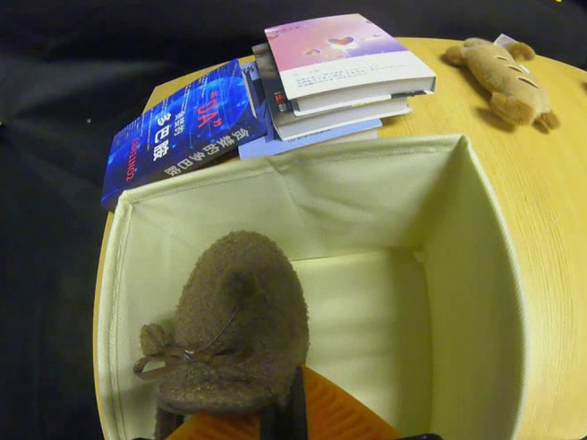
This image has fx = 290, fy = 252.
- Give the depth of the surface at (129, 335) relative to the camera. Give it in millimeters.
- Roughly 134 mm
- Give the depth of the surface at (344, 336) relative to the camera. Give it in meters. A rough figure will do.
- Roughly 0.25 m
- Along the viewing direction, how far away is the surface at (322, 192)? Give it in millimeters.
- Roughly 175 mm
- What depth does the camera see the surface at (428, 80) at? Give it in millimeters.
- Roughly 256 mm
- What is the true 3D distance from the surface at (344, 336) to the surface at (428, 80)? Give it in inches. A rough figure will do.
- Roughly 12 in
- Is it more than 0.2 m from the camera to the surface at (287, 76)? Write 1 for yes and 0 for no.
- 1
